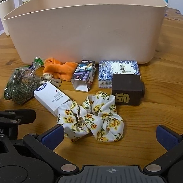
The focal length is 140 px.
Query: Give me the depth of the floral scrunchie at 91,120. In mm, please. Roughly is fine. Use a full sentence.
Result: The depth at the floral scrunchie at 91,120 is 162 mm.
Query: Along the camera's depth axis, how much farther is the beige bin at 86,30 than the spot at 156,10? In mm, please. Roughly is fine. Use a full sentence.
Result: Seen from the camera, the beige bin at 86,30 lies further off than the spot at 156,10 by about 37 mm.
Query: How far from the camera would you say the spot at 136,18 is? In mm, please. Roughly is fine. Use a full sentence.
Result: The camera is separated from the spot at 136,18 by 178 mm.
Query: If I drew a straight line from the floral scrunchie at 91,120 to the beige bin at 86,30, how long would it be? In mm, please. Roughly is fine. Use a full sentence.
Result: The floral scrunchie at 91,120 and the beige bin at 86,30 sit about 129 mm from each other.
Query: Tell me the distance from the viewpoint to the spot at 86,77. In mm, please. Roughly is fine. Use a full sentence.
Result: The spot at 86,77 lies at roughly 213 mm from the camera.
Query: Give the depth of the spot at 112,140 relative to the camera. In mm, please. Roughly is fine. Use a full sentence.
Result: The depth at the spot at 112,140 is 160 mm.
